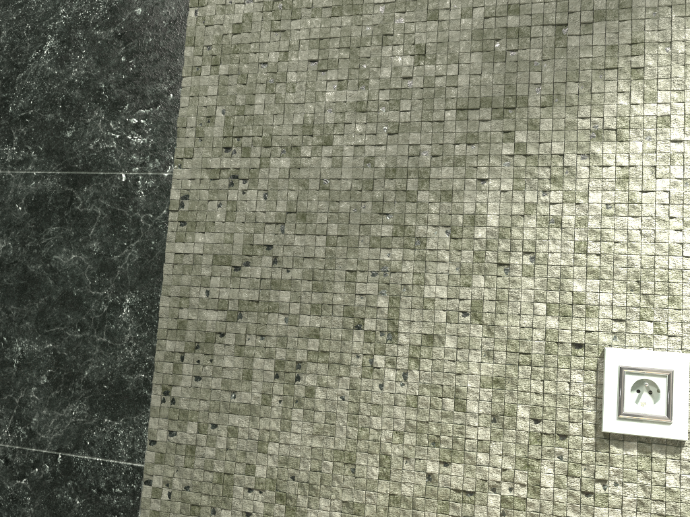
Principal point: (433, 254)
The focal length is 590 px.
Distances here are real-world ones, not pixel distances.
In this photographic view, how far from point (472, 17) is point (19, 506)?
1.26m

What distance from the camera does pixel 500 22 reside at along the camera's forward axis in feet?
3.34

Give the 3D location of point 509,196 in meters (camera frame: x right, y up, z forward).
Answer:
(0.13, 0.10, 0.98)

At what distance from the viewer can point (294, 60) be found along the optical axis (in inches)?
43.3

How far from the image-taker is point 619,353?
0.90 m

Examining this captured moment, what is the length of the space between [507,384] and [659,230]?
342mm

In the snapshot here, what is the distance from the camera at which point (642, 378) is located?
89cm

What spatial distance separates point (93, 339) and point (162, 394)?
19cm

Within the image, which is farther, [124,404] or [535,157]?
[124,404]

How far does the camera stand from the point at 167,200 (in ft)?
3.72

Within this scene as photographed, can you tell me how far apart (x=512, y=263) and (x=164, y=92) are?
766 millimetres

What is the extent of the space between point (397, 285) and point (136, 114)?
647mm

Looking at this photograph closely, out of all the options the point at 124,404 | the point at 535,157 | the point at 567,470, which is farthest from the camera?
the point at 124,404

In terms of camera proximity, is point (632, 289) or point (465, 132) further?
point (465, 132)

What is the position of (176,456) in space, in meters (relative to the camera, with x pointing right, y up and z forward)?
(-0.47, -0.37, 1.07)

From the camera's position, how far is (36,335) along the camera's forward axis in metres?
1.17

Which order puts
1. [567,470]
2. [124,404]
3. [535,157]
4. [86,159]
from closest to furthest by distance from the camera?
[567,470], [535,157], [124,404], [86,159]

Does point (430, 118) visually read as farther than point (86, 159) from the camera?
No

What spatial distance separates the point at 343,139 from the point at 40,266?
2.25 feet

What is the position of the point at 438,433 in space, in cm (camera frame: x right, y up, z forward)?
(1, -29, 96)

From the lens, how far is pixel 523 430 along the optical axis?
3.07ft

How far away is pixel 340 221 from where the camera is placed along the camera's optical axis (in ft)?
3.43

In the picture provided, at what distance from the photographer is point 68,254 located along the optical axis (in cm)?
117
